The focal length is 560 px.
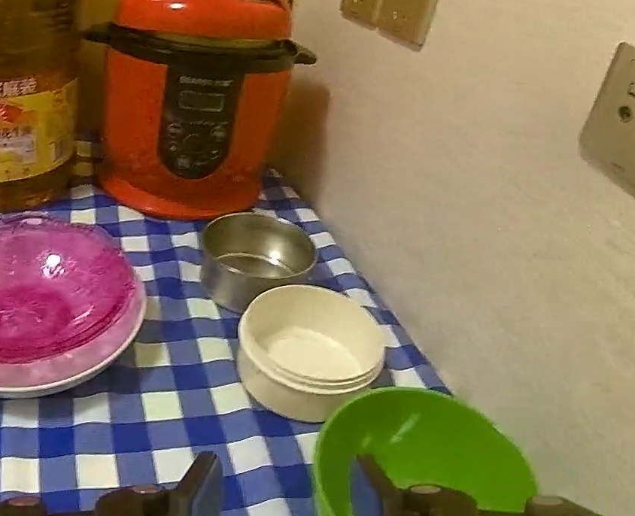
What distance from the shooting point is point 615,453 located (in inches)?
13.75

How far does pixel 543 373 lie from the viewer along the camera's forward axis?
41.6 centimetres

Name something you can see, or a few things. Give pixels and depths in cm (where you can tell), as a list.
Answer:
- pink glass bowl (26, 296)
- white bowl (312, 353): 49.8 cm
- steel bowl (259, 255): 58.4 cm
- white plate (26, 379): 35.1 cm
- green bowl (425, 469): 37.5 cm
- red cooker (195, 86): 53.7 cm

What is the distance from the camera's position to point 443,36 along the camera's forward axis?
1.655ft

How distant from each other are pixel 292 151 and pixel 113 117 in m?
0.28

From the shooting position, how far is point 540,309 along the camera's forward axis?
42.1 centimetres

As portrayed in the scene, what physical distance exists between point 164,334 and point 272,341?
0.317 feet

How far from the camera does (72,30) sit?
1.721 ft

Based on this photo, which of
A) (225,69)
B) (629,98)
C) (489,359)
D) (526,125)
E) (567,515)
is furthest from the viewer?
(225,69)

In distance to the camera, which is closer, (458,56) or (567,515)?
(567,515)

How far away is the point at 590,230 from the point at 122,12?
498mm

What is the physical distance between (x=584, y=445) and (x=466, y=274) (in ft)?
0.61

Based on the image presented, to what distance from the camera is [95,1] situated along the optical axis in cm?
63.8

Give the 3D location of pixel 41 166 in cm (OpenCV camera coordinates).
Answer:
(-30.2, -10.8, 56.3)

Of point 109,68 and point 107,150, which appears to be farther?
point 107,150

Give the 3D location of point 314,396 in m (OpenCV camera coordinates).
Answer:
(-0.002, 0.103, 0.409)

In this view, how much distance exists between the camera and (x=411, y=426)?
0.37 meters

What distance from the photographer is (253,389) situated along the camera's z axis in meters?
0.43
